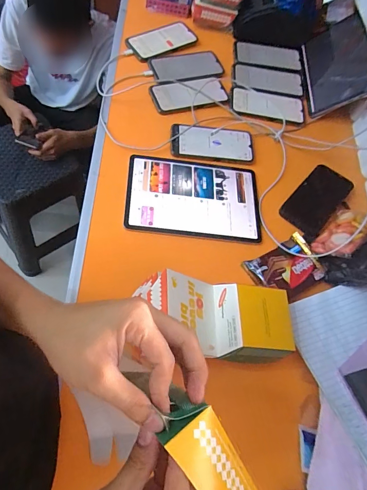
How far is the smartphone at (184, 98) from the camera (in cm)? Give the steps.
Edge pixels: (152, 100), (225, 90)
True size across the line of sight: about 16.0 cm
Apparent size = sqrt((225 - 152)^2 + (100 - 90)^2) = 74 px
Focal length: about 330 px
Distance = focal length * true size / apparent size = 330 * 16.0 / 74 = 71.4 cm
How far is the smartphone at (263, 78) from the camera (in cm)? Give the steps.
Edge pixels: (232, 74), (302, 86)
True size across the line of sight: about 16.8 cm
Apparent size = sqrt((302 - 232)^2 + (86 - 74)^2) = 71 px
Distance = focal length * true size / apparent size = 330 * 16.8 / 71 = 78.1 cm
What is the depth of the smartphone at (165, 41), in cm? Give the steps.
Edge pixels: (131, 51), (192, 31)
True size across the line of sight: about 15.5 cm
Apparent size = sqrt((192 - 131)^2 + (51 - 31)^2) = 64 px
Distance = focal length * true size / apparent size = 330 * 15.5 / 64 = 79.9 cm
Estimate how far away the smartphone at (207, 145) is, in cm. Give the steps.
Edge pixels: (171, 139), (252, 148)
True size across the line of sight: about 16.7 cm
Apparent size = sqrt((252 - 171)^2 + (148 - 139)^2) = 81 px
Distance = focal length * true size / apparent size = 330 * 16.7 / 81 = 68.0 cm
